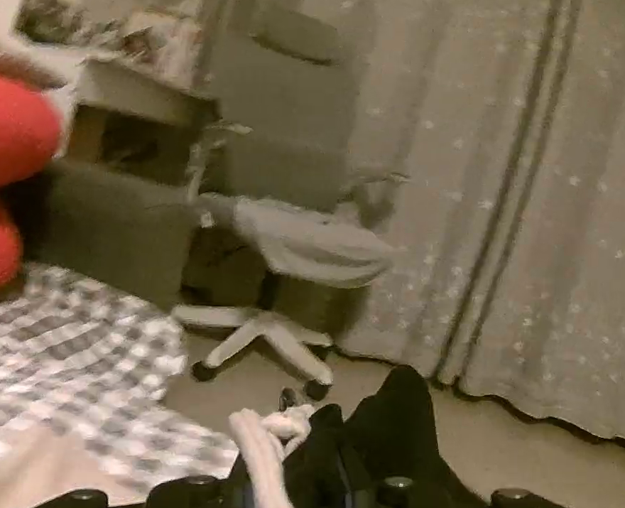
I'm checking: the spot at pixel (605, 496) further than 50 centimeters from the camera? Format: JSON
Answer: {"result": true}
